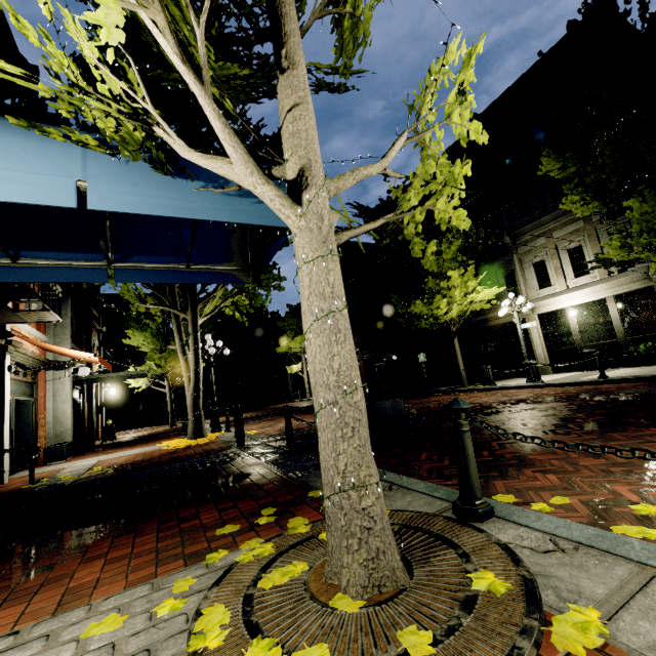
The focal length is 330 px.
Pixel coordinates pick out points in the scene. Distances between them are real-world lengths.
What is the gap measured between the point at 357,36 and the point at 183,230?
134 inches

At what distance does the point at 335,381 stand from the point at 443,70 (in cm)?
291

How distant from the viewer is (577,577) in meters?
1.66

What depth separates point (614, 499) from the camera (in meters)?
2.72

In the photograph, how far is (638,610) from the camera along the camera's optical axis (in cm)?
140

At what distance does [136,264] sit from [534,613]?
537 cm

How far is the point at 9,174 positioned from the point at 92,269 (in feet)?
6.42

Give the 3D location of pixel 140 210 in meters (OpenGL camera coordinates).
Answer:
(-1.76, 1.11, -3.09)

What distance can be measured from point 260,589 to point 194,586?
1.63 feet

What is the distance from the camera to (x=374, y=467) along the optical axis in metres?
1.97

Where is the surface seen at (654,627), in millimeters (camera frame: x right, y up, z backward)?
(1300, -1193, -1306)

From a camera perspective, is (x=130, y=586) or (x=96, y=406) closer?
(x=130, y=586)

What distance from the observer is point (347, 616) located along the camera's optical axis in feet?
5.28

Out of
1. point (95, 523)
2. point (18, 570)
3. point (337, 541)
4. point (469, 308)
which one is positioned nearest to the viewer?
point (337, 541)

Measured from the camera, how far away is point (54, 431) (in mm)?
11594

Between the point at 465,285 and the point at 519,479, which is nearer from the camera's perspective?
the point at 519,479

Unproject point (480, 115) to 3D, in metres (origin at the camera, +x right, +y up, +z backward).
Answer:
(8.19, 11.45, -17.66)

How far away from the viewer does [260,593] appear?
1.90 meters

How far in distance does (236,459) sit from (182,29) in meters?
6.07

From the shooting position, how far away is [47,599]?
227 centimetres

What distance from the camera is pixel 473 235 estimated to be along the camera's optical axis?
16000 mm

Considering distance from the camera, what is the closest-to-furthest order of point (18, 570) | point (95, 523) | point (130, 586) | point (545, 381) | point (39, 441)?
point (130, 586)
point (18, 570)
point (95, 523)
point (39, 441)
point (545, 381)

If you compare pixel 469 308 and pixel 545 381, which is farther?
pixel 469 308
